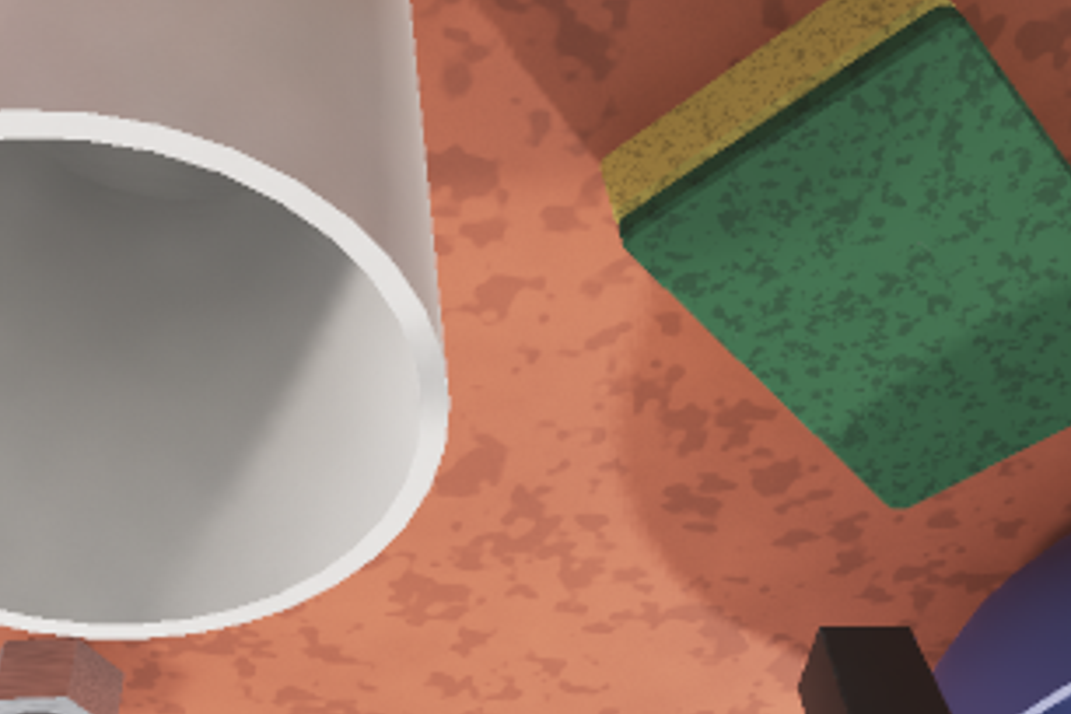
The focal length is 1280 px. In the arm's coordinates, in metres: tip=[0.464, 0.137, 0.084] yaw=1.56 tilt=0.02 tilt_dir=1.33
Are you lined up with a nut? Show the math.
Nut: at (54, 687)
Going straight down, the gripper lands at: (348, 13)
Gap right in the picture ≈ -0.071 m
Gap up in the picture ≈ -0.179 m
Picture right, in the arm's axes = (cos(yaw), sin(yaw)) = (cos(1.56), sin(1.56)) = (0.011, 1.000)
Picture up, in the arm's axes = (-sin(yaw), cos(yaw)) = (-1.000, 0.011)
Move = gap right × picture right + gap up × picture up = -0.071 × (0.011, 1.000) + (-0.179) × (-1.000, 0.011) = (0.178, -0.073) m
Goal = tip + move = (0.464, 0.137) + (0.178, -0.073) = (0.642, 0.064) m
Distance to move = √(0.178² + (-0.073)²) = 0.192 m
Lined up (within 0.02 m)? 0.192 ≥ 0.02, so no
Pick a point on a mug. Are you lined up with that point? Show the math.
Mug: at (92, 292)
Going straight down, the gripper lands at: (348, 13)
Gap right in the picture ≈ -0.043 m
Gap up in the picture ≈ -0.036 m
Picture right, in the arm's axes = (cos(yaw), sin(yaw)) = (cos(1.56), sin(1.56)) = (0.011, 1.000)
Picture up, in the arm's axes = (-sin(yaw), cos(yaw)) = (-1.000, 0.011)
Move = gap right × picture right + gap up × picture up = -0.043 × (0.011, 1.000) + (-0.036) × (-1.000, 0.011) = (0.036, -0.043) m
Goal = tip + move = (0.464, 0.137) + (0.036, -0.043) = (0.500, 0.094) m
Distance to move = √(0.036² + (-0.043)²) = 0.056 m
Lined up (within 0.02 m)? 0.056 ≥ 0.02, so no
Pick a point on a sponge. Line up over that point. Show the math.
Sponge: at (894, 243)
Going straight down, the gripper lands at: (348, 13)
Gap right in the picture ≈ 0.093 m
Gap up in the picture ≈ -0.032 m
Picture right, in the arm's axes = (cos(yaw), sin(yaw)) = (cos(1.56), sin(1.56)) = (0.011, 1.000)
Picture up, in the arm's axes = (-sin(yaw), cos(yaw)) = (-1.000, 0.011)
Move = gap right × picture right + gap up × picture up = 0.093 × (0.011, 1.000) + (-0.032) × (-1.000, 0.011) = (0.033, 0.093) m
Goal = tip + move = (0.464, 0.137) + (0.033, 0.093) = (0.497, 0.230) m
Distance to move = √(0.033² + 0.093²) = 0.099 m
Already lined up (within 0.02 m)? 0.099 ≥ 0.02, so no
